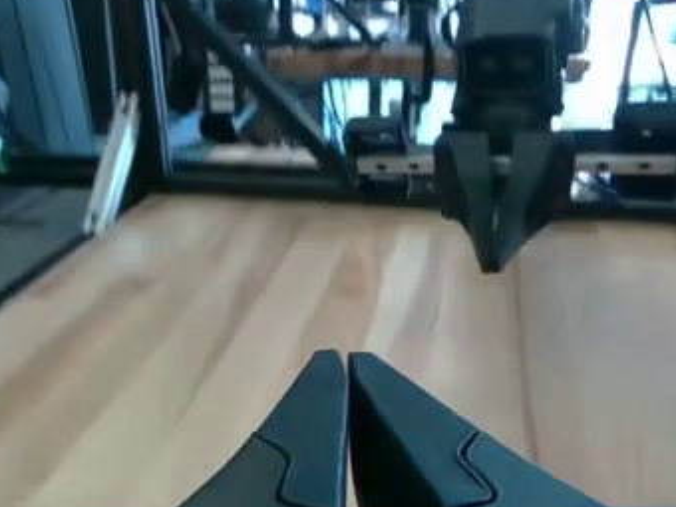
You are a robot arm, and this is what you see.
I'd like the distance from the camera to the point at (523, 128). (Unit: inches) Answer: Approximately 14 in.
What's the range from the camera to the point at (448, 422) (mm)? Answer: It's 78 mm away.
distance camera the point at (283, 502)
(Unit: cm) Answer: I'd estimate 6 cm.
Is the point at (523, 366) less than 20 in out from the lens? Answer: yes
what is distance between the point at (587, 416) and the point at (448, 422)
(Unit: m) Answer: roughly 0.32 m
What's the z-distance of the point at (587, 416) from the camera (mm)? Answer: Roughly 360 mm from the viewpoint.
